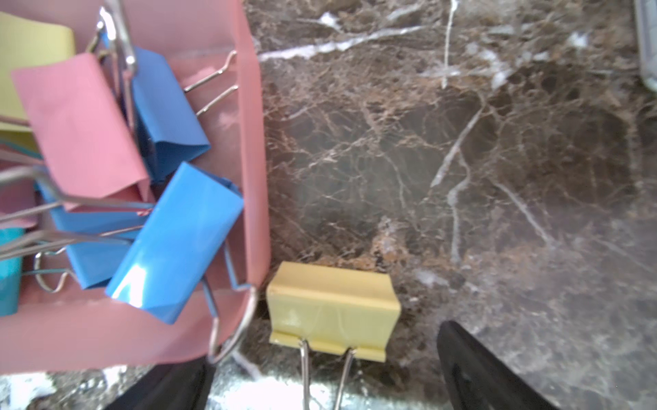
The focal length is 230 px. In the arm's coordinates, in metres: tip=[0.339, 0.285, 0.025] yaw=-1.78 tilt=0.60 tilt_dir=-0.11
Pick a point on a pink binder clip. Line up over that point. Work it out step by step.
Pink binder clip: at (92, 158)
Where the gripper would land: (327, 336)
Offset right in the picture ~ -0.079 m
Offset up in the picture ~ 0.063 m
Picture right, in the arm's axes = (cos(yaw), sin(yaw)) = (cos(-1.78), sin(-1.78)) = (-0.208, -0.978)
Picture up, in the arm's axes = (-sin(yaw), cos(yaw)) = (0.978, -0.208)
Move = offset right * picture right + offset up * picture up = -0.079 * (-0.208, -0.978) + 0.063 * (0.978, -0.208) = (0.078, 0.064) m
Target = tip + move = (0.339, 0.285) + (0.078, 0.064) = (0.417, 0.349) m
Distance to move = sqrt(0.078**2 + 0.064**2) = 0.101 m
Lined up before moving (within 0.02 m)? 0.101 >= 0.02, so no
